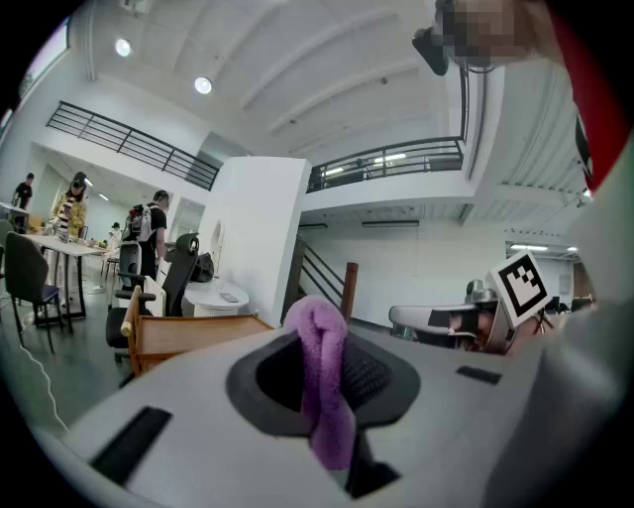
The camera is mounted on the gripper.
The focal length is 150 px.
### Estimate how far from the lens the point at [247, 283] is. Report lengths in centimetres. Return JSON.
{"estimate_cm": 131.4}

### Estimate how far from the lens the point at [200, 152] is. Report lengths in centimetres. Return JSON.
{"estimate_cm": 342.4}

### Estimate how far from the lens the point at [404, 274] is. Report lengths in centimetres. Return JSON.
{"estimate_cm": 291.2}

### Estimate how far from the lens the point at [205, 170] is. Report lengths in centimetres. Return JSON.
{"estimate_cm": 336.8}

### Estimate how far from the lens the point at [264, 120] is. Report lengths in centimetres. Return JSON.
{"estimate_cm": 403.9}

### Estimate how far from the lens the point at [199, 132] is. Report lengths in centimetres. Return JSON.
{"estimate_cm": 309.0}

